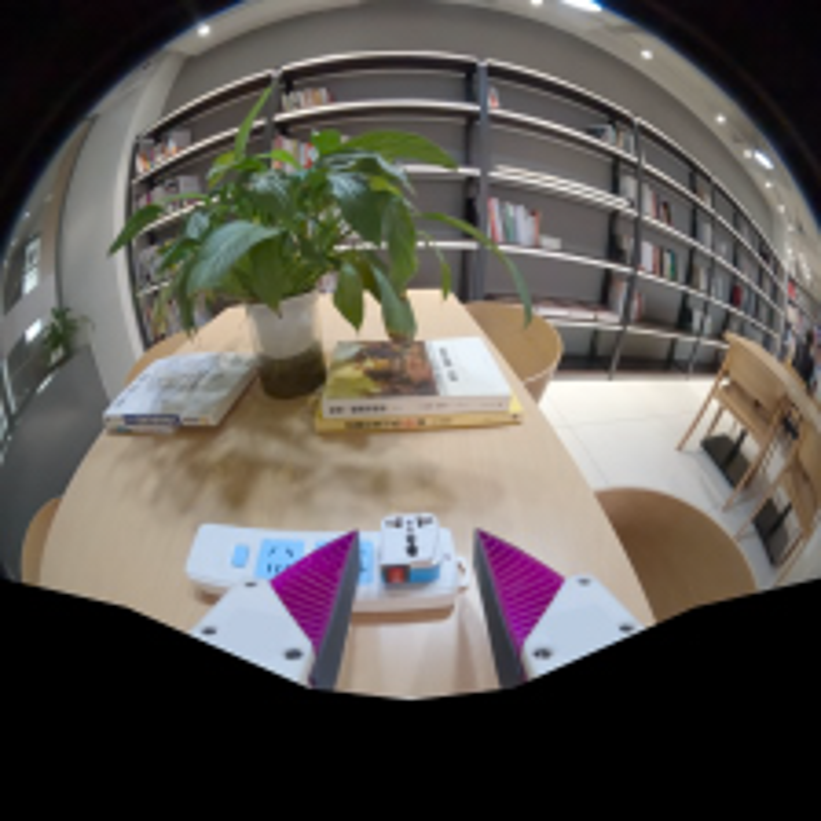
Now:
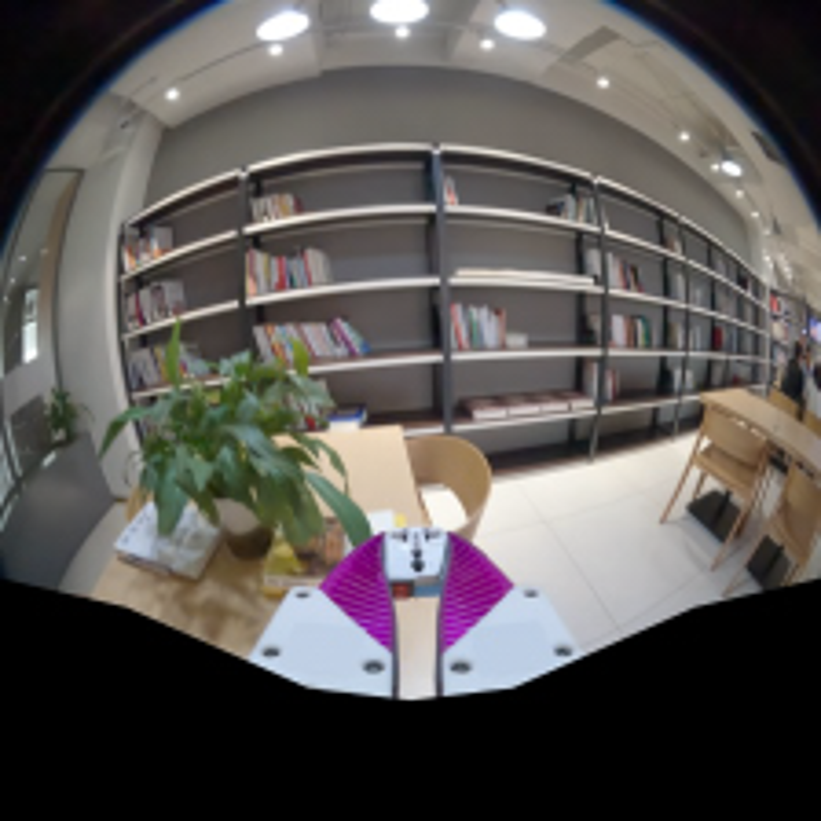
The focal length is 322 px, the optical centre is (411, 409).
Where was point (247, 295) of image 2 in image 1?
hidden
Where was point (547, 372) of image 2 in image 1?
[577, 280]
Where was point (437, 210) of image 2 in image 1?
[481, 110]
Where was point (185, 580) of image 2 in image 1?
[197, 433]
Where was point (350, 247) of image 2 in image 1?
hidden
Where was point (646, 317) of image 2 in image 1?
[674, 252]
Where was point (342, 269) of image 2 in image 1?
hidden
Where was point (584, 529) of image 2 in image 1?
[607, 440]
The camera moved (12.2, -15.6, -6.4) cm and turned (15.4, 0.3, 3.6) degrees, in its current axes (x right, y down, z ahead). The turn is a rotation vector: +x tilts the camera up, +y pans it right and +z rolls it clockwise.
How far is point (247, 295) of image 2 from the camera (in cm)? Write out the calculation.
Match in image 1: hidden, so can't triangulate
Estimated depth ≈ 150.2 cm
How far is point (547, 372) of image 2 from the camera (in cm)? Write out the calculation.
Match in image 1: (577, 280)
Lens distortion: too large to triangulate
Estimated depth ≈ 214.7 cm
